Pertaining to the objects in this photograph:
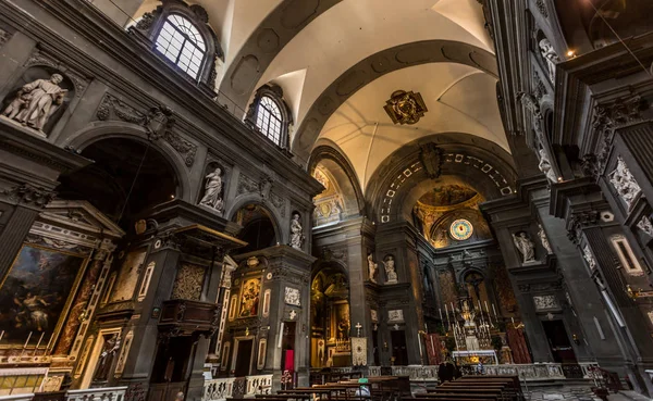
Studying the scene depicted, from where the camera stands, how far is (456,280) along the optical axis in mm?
21141

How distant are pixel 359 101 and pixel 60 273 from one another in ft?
44.1

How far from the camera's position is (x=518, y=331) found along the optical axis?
13531 mm

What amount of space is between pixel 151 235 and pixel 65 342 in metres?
3.32

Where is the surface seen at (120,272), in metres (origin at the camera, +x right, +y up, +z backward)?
(-5.62, -1.96, -7.96)

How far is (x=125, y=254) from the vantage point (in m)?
8.18

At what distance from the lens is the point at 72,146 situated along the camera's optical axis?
5.72 meters

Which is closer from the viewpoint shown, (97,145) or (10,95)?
(10,95)

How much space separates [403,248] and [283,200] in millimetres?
8323

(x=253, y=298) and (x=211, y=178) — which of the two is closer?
(x=211, y=178)

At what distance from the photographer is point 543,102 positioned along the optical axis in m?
6.23

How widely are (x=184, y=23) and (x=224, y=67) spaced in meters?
1.67

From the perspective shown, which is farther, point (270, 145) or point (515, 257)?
point (515, 257)

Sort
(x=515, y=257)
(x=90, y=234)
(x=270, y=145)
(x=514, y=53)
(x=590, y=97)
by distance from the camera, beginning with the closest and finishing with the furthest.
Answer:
(x=590, y=97)
(x=514, y=53)
(x=90, y=234)
(x=270, y=145)
(x=515, y=257)

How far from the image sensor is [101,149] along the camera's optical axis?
26.7ft

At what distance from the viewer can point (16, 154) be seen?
4926mm

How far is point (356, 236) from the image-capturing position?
15883mm

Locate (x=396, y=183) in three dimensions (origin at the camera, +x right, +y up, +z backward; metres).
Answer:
(4.45, 1.10, -18.53)

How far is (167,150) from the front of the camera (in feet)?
24.5

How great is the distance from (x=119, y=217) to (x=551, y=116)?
38.1 feet

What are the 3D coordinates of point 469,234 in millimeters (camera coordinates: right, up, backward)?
(11247, -2651, -22969)

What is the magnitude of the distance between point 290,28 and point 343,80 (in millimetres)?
3502

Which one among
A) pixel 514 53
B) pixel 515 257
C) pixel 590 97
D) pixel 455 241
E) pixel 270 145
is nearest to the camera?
pixel 590 97
